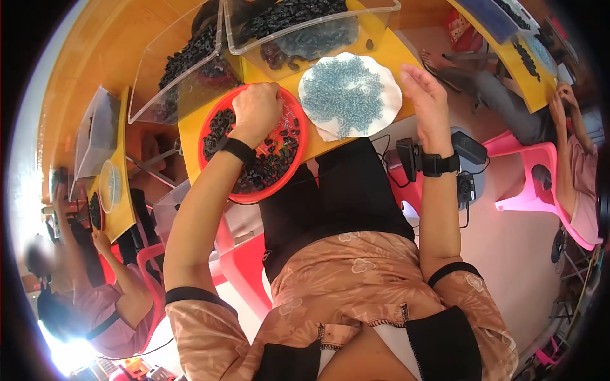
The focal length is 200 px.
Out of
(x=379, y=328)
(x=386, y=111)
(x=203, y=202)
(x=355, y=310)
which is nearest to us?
(x=379, y=328)

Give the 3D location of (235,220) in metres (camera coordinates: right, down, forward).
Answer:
(-0.361, 0.128, 0.905)

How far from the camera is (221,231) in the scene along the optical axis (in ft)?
2.225

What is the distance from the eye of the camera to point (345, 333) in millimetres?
178

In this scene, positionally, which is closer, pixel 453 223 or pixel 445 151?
pixel 445 151

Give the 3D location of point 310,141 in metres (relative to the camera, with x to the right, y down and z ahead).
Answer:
(-0.001, -0.101, 0.373)

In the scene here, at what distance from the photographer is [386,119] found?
311 mm

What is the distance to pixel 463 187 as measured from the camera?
425 mm

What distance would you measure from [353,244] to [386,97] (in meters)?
0.275

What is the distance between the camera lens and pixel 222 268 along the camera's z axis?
1.310ft

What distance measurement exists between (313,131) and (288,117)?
5.5cm

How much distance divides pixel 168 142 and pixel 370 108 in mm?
1228

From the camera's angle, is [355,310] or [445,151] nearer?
[355,310]

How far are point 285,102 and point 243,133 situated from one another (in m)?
0.141

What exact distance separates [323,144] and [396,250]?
0.769ft

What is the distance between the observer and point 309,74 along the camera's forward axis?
330 millimetres

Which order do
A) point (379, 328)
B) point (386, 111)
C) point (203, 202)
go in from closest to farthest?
1. point (379, 328)
2. point (203, 202)
3. point (386, 111)

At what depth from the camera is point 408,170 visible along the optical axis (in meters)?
0.292

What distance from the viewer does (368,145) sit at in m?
0.443

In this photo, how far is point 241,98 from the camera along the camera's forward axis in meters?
0.273

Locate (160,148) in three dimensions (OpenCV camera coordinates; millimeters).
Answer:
(-947, -283, 957)

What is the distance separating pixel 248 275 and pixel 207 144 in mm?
304
